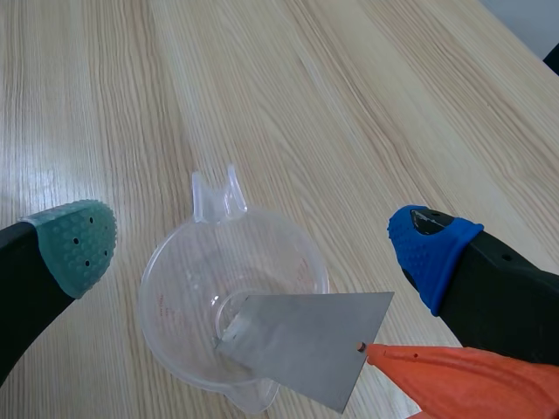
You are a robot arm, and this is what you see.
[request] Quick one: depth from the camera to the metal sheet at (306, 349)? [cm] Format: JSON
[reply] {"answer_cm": 13.8}
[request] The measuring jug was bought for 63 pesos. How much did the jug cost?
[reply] The jug cost 63 pesos.
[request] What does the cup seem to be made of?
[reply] Clear plastic
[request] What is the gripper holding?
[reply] Nothing
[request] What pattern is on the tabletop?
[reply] It has a light wood-grain pattern with thin streaks.
